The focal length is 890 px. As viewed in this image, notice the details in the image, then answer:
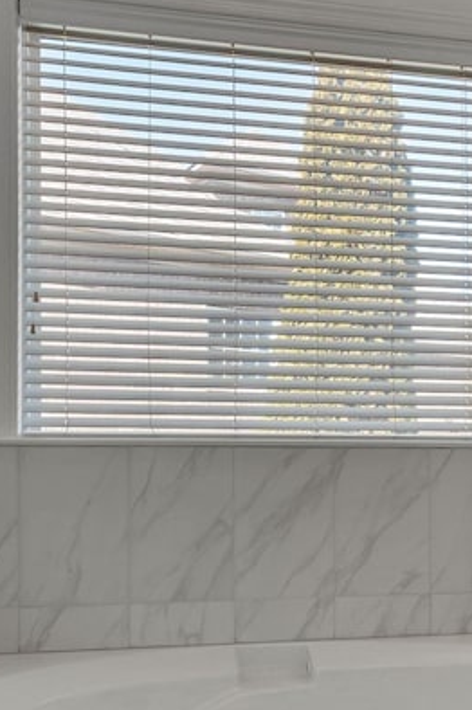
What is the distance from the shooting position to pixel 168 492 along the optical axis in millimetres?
2339

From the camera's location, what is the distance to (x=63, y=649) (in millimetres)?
2256

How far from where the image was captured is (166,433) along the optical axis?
2381 mm

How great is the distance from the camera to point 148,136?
2489 mm

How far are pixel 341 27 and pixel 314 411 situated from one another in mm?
1056

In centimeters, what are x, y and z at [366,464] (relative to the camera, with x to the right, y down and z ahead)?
(36, 30, 243)

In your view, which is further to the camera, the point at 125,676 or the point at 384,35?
the point at 384,35

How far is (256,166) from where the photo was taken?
252 cm

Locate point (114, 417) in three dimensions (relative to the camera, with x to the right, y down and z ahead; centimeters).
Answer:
(-32, 17, 238)

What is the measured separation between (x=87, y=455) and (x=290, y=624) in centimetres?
70

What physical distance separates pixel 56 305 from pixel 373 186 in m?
0.93

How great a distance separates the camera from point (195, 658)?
2175 millimetres

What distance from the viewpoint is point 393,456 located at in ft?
8.02

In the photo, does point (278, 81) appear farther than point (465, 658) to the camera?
Yes

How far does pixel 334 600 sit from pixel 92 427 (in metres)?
0.80

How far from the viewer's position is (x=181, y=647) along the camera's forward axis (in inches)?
89.6

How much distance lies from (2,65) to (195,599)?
1.45 meters

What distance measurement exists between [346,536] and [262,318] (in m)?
0.64

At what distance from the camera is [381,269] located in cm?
254

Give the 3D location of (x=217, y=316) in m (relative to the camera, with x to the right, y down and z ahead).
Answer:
(-0.05, -0.09, 2.45)
